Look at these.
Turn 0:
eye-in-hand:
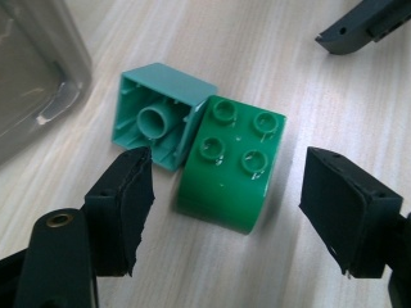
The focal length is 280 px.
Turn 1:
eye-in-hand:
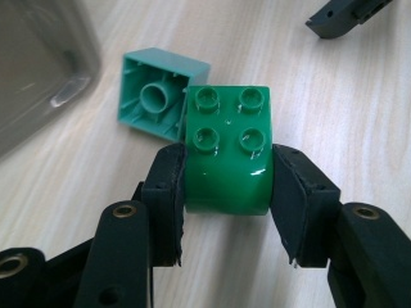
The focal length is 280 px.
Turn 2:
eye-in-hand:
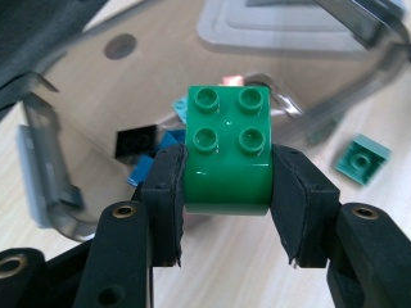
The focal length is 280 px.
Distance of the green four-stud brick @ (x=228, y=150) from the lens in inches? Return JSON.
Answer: {"estimate_in": 3.6}
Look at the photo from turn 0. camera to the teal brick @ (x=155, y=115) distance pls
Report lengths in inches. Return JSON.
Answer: {"estimate_in": 4.6}
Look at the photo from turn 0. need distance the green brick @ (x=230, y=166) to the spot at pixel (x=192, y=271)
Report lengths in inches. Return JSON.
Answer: {"estimate_in": 1.8}
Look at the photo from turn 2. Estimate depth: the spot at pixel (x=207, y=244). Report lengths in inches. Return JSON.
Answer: {"estimate_in": 10.2}
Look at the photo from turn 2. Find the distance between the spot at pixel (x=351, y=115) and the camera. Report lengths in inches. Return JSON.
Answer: {"estimate_in": 11.4}
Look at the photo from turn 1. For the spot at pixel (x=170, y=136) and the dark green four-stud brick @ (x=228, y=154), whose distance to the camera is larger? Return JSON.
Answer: {"estimate": "spot at pixel (x=170, y=136)"}
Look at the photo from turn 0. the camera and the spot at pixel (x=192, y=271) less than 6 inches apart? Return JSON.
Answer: {"estimate": true}
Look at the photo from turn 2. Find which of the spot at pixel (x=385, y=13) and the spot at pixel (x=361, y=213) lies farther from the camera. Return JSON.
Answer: {"estimate": "spot at pixel (x=385, y=13)"}
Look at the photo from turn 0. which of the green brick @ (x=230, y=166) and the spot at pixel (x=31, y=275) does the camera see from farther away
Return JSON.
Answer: {"estimate": "green brick @ (x=230, y=166)"}
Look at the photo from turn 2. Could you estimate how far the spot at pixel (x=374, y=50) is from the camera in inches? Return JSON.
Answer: {"estimate_in": 7.2}
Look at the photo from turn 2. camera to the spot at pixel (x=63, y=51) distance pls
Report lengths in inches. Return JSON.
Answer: {"estimate_in": 8.5}
